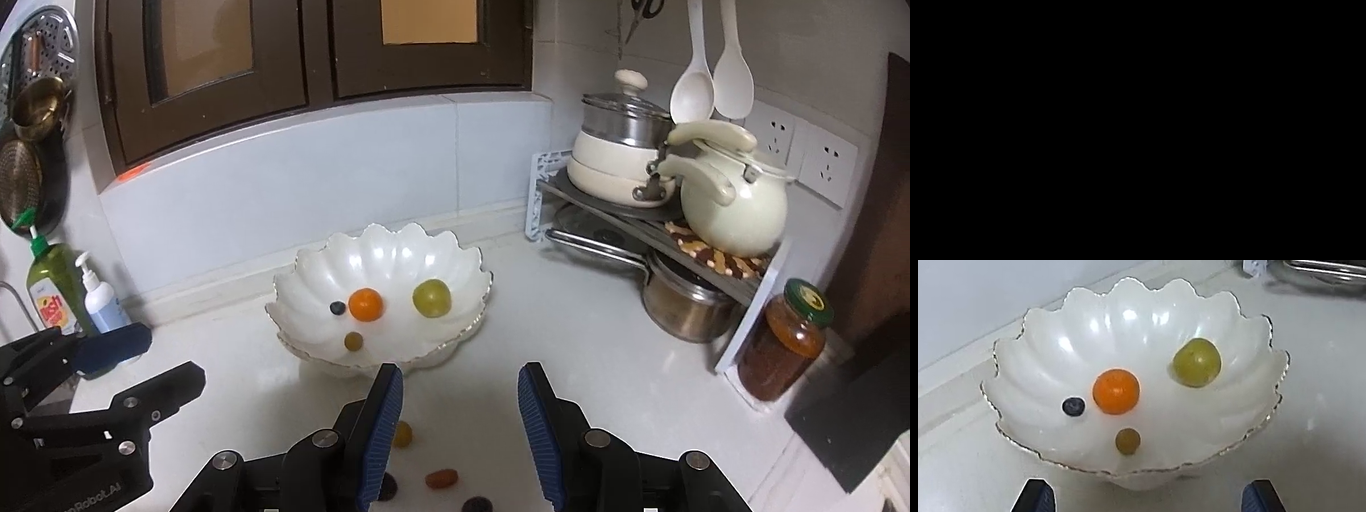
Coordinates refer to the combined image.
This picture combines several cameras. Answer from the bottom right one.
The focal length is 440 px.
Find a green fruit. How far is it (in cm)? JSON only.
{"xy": [1195, 361], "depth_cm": 42.9}
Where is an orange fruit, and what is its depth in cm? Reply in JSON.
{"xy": [1116, 390], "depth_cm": 41.6}
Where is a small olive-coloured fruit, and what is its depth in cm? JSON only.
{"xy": [1127, 440], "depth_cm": 38.6}
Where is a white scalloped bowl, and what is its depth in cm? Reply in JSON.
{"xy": [1080, 320], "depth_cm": 49.7}
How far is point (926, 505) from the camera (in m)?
0.365
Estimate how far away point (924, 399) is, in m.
0.425
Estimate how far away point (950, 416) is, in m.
0.455
